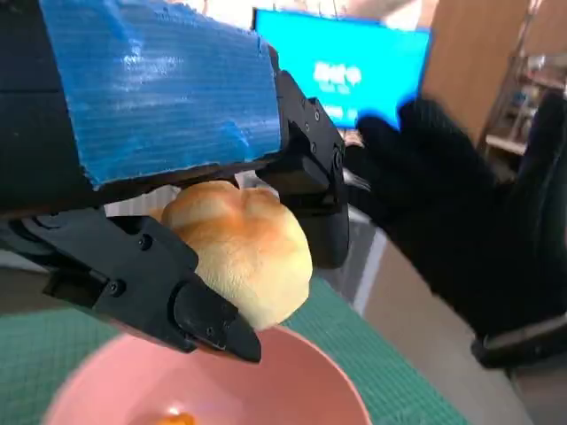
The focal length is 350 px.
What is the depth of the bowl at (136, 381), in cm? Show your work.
Real size ≈ 18.4 cm
Edges: (71, 375), (345, 375)
Size in the image = 345 − 71 = 274 px
Depth = focal length × real size ÷ size in the image = 350 × 18.4 ÷ 274 = 23.5 cm
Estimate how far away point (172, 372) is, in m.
0.285
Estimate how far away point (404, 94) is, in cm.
110.4
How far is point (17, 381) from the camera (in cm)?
31.0
